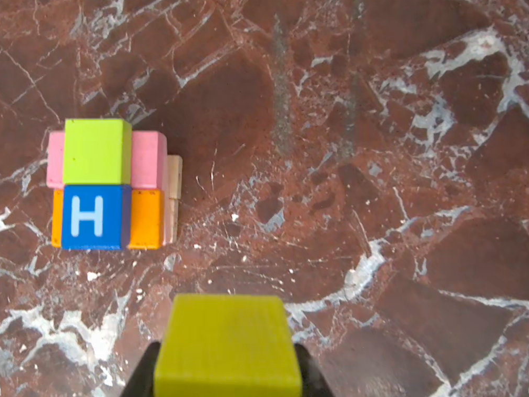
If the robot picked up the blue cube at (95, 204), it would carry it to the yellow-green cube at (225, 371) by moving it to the right in the frame.
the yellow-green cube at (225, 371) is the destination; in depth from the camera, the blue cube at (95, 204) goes closer
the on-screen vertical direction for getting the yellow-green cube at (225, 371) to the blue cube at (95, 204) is up
